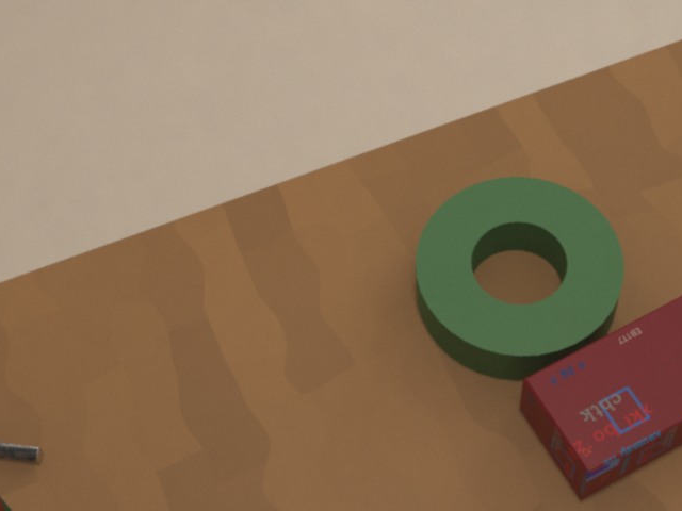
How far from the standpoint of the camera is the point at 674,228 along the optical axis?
451mm

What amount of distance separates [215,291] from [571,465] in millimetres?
139

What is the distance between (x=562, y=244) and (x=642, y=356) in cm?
5.0

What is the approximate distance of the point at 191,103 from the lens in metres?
1.534

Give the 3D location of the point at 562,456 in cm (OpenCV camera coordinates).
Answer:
(6.9, 6.3, 39.9)

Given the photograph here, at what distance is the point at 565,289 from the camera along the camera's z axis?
0.420m

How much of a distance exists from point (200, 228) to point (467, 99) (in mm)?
1079

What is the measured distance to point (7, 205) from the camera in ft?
4.842

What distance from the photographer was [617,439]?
38.7 cm

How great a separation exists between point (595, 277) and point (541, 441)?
0.187 feet

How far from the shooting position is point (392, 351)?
0.434 m

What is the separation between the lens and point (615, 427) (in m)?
0.389

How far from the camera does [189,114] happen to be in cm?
152.6

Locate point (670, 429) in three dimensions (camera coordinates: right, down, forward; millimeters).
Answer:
(100, 53, 388)

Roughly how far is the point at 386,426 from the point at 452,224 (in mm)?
73

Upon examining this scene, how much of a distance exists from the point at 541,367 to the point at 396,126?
109.6 cm

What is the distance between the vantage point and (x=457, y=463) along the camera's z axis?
41.2cm

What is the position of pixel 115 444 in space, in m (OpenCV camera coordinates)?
(-0.075, 0.063, 0.423)
